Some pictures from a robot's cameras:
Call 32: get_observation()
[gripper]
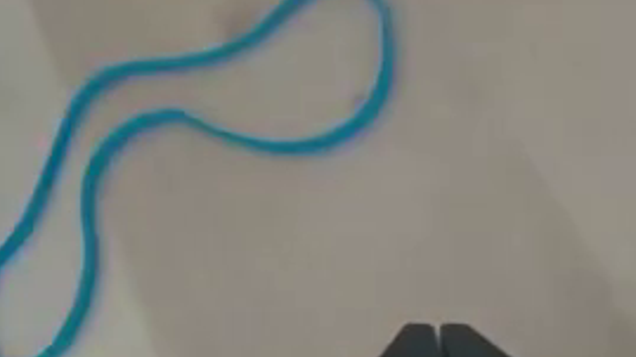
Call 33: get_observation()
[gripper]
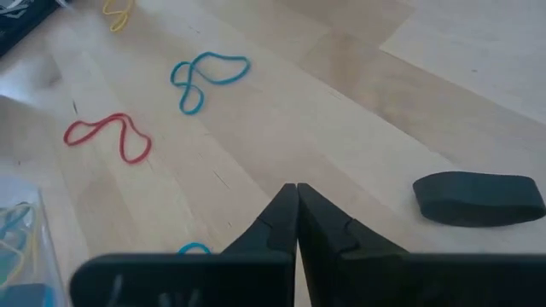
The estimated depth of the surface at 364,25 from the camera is 0.231 m.
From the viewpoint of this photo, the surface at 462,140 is 0.166 m away.
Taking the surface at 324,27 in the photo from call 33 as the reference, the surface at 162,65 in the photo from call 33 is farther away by 0.061 m.
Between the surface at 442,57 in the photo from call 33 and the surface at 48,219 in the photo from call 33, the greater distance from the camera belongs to the surface at 48,219 in the photo from call 33.
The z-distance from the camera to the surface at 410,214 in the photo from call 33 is 0.159 m.
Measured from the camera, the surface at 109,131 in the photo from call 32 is 0.199 m away.
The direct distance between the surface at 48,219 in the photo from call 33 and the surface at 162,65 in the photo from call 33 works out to 0.191 m.
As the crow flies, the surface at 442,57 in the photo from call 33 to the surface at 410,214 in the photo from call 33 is 0.116 m.
